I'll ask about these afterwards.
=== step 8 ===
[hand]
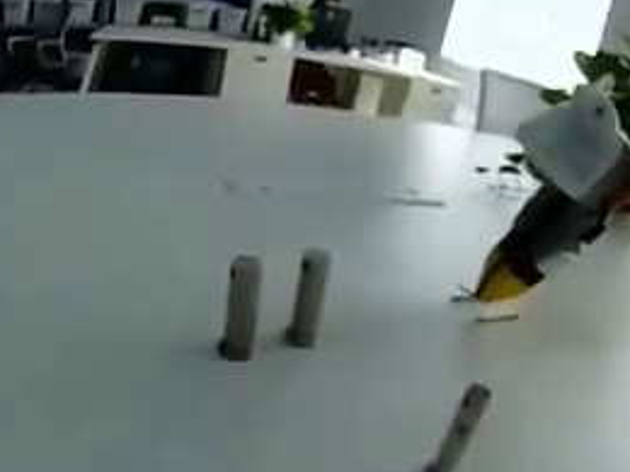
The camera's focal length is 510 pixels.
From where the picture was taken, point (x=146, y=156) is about 66.6 cm away.
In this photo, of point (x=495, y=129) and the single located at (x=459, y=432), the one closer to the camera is the single located at (x=459, y=432).
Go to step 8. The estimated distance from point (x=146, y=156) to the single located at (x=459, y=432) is 56.5 cm.
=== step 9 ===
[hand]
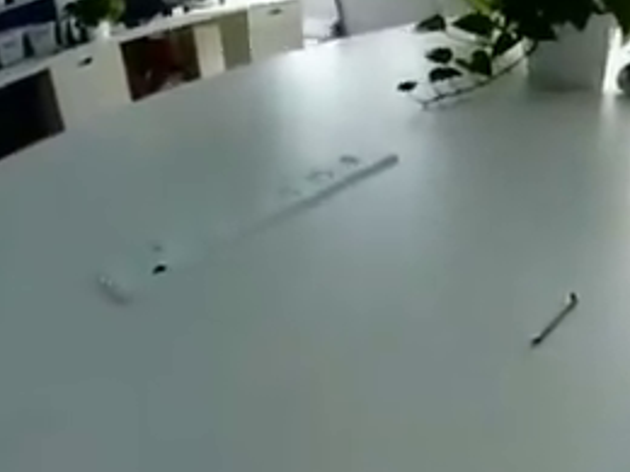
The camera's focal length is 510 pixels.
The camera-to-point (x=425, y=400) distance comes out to 24.3 cm.
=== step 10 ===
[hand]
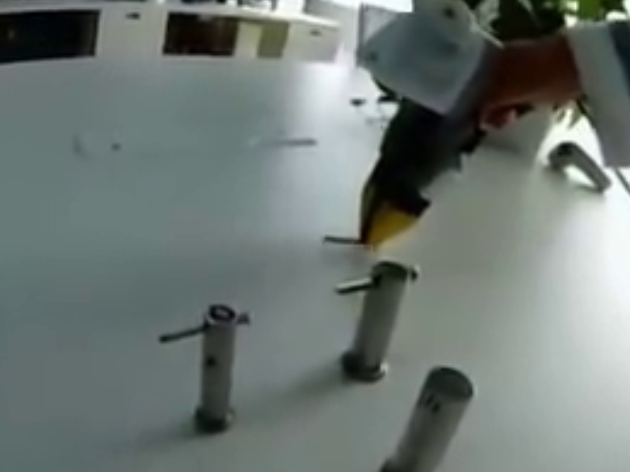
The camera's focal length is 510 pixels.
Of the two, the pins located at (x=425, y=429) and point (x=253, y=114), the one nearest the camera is the pins located at (x=425, y=429).
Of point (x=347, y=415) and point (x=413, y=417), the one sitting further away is point (x=347, y=415).
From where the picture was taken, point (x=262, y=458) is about 21.6 cm away.
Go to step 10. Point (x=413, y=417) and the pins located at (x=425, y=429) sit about 0.7 cm from each other.
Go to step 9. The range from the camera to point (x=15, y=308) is 36.5 cm.
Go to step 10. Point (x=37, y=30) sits 384.8 cm from the camera.
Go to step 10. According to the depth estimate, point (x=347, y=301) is 34.3 cm from the camera.
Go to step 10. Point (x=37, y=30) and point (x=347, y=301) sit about 472.0 cm from each other.
